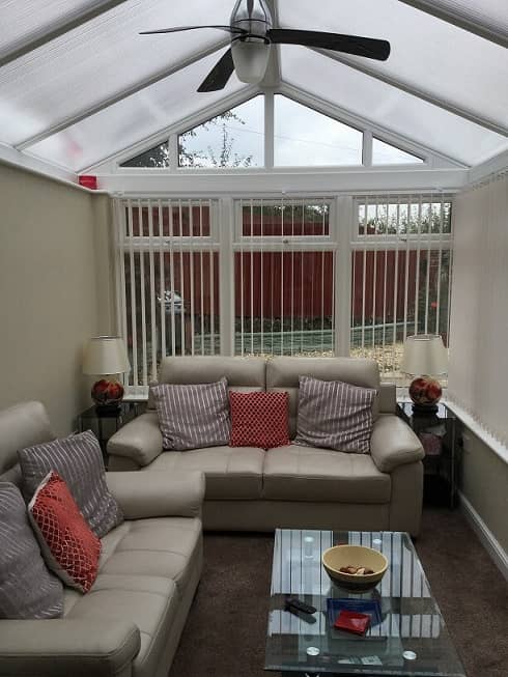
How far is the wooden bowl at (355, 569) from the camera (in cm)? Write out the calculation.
Edge pixels: (321, 562), (387, 569)
True size across the line of sight ≈ 27.4 cm
Size in pixels = √((387 − 321)² + (569 − 562)²) = 66 px
Focal length ≈ 570 px
Depth = focal length × true size ÷ size in pixels = 570 × 27.4 ÷ 66 = 236.6 cm
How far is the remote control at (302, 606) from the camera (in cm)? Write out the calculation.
Edge pixels: (286, 599), (315, 612)
True size across the line of sight ≈ 12.5 cm
Size in pixels = √((315 − 286)² + (612 − 599)²) = 32 px
Depth = focal length × true size ÷ size in pixels = 570 × 12.5 ÷ 32 = 222.7 cm
